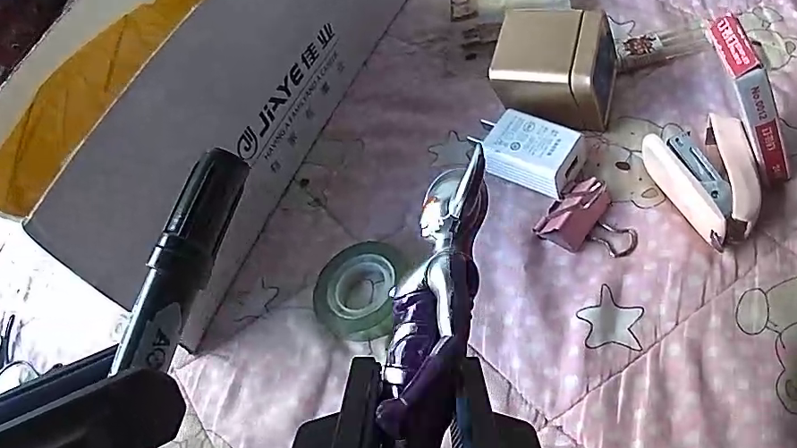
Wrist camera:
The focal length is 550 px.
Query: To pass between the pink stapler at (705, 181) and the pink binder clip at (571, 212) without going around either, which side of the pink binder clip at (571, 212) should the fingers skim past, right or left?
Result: Right.
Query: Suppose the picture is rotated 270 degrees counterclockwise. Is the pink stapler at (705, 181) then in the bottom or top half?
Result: Bottom.
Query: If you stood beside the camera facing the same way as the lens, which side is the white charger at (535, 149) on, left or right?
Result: Right.
